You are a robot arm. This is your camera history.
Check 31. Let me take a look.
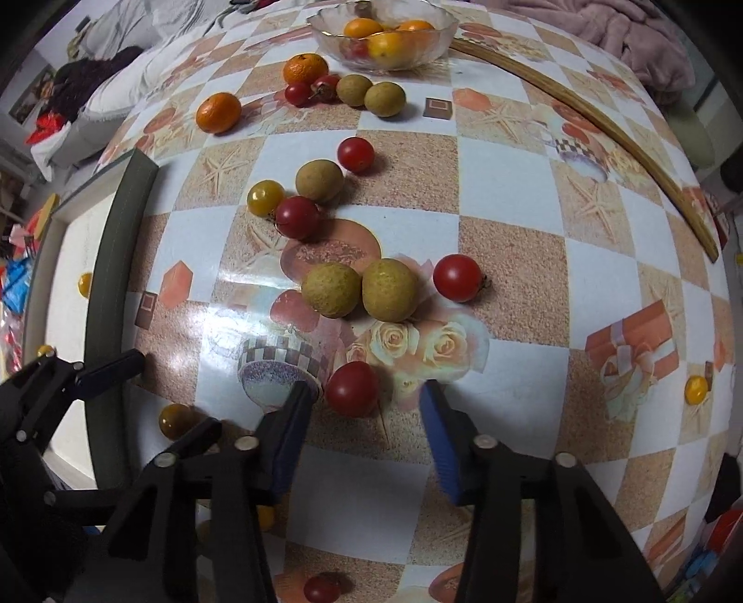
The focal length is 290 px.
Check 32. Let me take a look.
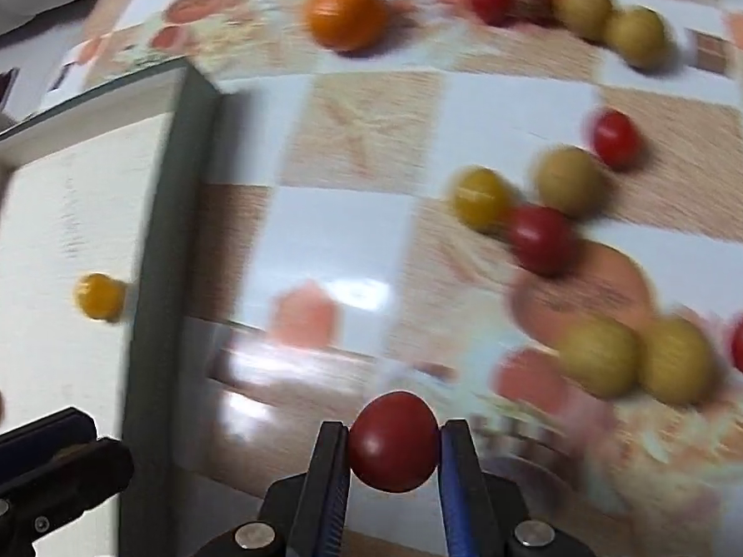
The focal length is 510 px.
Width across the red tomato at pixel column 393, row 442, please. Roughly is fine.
approximately 21 mm
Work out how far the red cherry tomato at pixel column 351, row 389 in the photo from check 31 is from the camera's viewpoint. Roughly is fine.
approximately 113 mm
